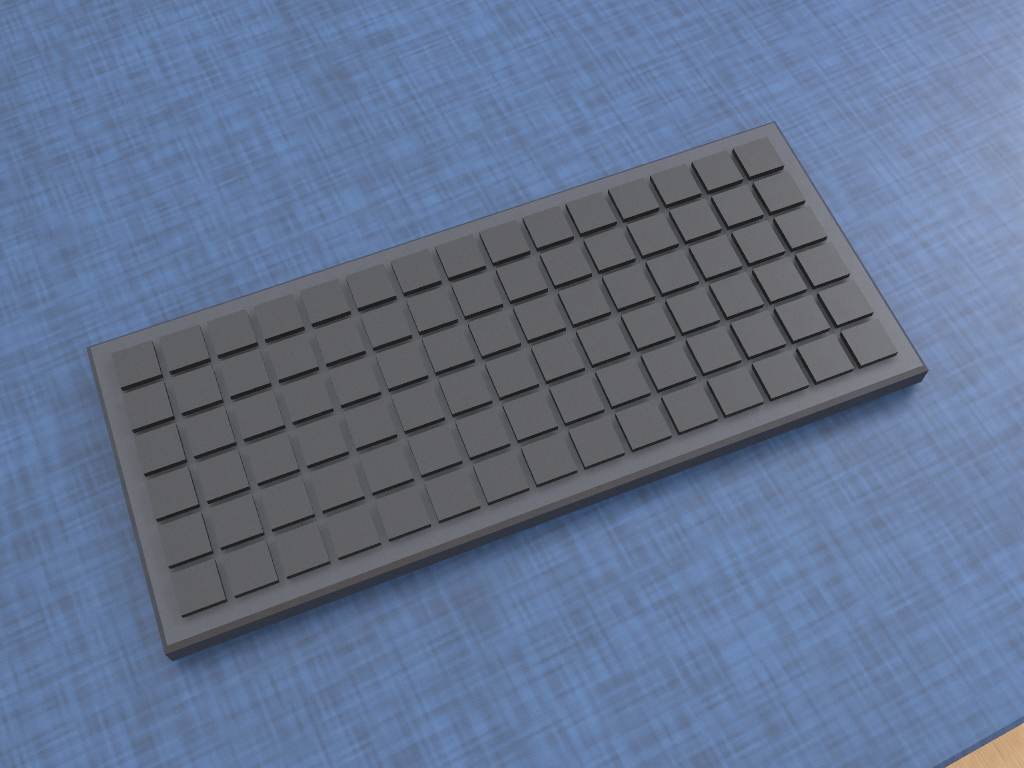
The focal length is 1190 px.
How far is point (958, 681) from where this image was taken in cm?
41.5

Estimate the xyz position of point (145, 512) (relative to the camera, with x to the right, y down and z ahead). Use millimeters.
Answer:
(-134, 47, 433)

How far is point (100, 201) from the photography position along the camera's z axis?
51.2cm

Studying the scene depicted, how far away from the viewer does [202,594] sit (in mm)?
415

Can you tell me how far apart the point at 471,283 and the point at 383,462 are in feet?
0.27

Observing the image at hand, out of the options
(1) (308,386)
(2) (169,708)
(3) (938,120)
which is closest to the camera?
(2) (169,708)

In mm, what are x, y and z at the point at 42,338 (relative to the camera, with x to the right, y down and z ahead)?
(-191, -18, 482)

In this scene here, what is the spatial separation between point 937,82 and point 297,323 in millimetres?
306

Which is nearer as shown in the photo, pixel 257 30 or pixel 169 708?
pixel 169 708

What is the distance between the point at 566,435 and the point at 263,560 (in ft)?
0.39

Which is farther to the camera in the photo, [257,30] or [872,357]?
[257,30]

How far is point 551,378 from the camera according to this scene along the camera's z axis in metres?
0.45

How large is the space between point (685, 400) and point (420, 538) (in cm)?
11.2

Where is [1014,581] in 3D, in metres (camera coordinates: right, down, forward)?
(0.182, 0.072, 0.431)

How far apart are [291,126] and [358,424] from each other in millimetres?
160

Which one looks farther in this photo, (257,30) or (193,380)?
(257,30)

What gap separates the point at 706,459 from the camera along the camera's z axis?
449 millimetres

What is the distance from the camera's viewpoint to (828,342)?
1.499ft

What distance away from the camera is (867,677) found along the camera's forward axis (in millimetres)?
416

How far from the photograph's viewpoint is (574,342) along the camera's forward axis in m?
0.46

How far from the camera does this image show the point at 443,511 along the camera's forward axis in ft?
1.40

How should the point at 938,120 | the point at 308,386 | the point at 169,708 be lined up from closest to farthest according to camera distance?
the point at 169,708 → the point at 308,386 → the point at 938,120

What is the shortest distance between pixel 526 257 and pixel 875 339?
0.460 ft
